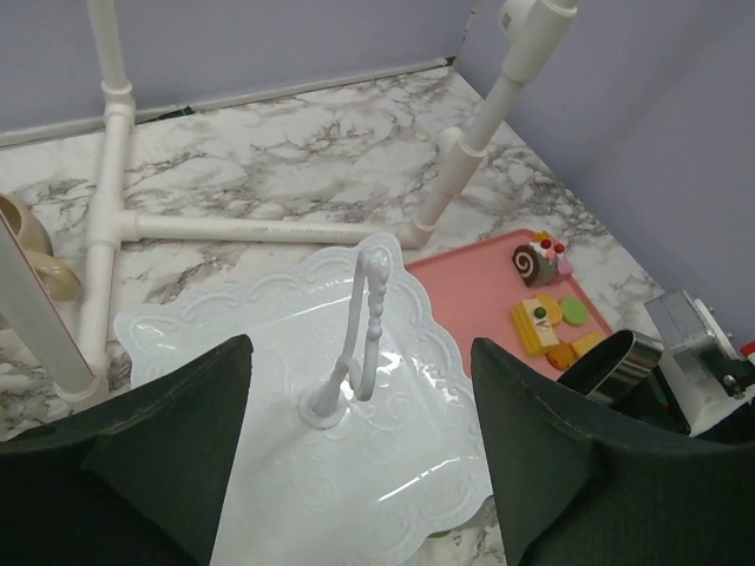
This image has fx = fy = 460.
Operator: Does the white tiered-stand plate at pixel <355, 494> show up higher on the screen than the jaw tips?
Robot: nope
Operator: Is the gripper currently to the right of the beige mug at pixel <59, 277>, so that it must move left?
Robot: yep
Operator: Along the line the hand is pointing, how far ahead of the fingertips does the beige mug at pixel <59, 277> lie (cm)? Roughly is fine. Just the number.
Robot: 18
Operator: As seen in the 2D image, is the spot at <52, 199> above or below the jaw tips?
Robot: above
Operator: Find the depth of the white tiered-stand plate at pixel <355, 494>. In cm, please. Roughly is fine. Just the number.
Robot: 20
